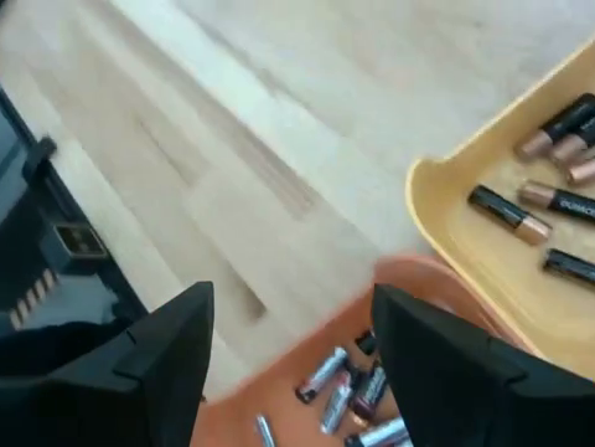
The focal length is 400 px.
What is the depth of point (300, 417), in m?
0.287
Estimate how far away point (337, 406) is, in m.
0.271
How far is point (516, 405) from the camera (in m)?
0.055
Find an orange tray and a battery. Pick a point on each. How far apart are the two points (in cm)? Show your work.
Orange tray: at (417, 273), depth ≈ 21.8 cm
Battery: at (306, 391), depth ≈ 28.7 cm
Gap in the image plane ≈ 10.6 cm
Depth gap = 28.7 − 21.8 = 6.9 cm
Straight-line distance = √(gap in the image plane² + depth gap²) = √(10.6² + 6.9²) = 12.6 cm
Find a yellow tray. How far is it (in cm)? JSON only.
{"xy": [586, 333], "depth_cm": 22.6}
